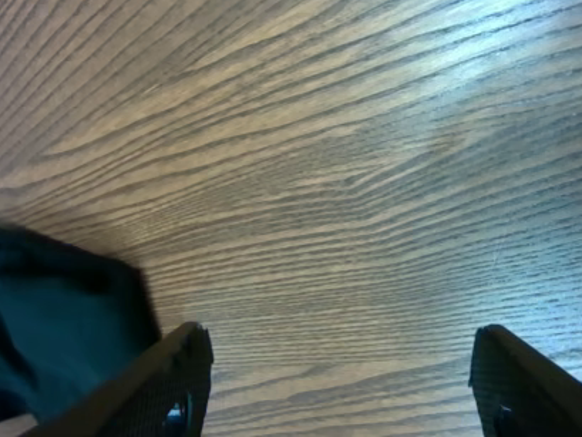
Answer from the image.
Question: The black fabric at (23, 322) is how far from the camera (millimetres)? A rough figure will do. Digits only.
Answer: 302

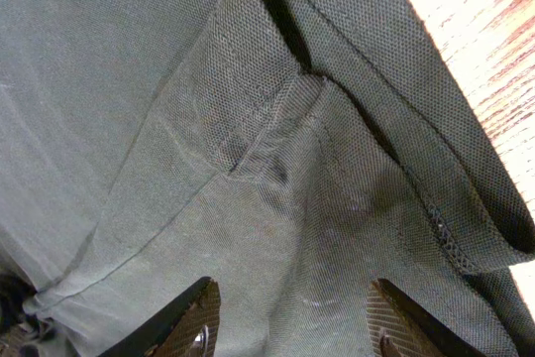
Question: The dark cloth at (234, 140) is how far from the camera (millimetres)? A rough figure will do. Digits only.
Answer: 125

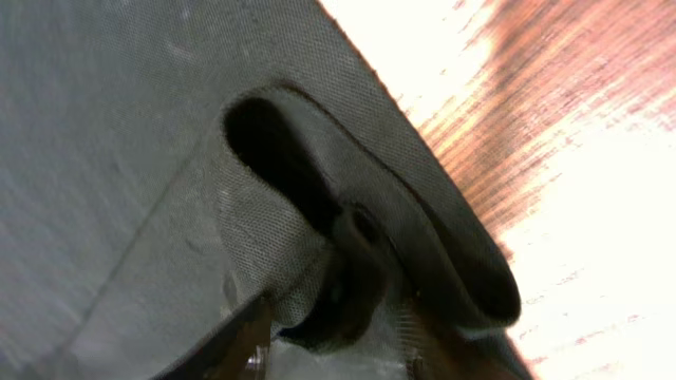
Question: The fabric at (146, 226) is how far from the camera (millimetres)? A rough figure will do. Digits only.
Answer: 144

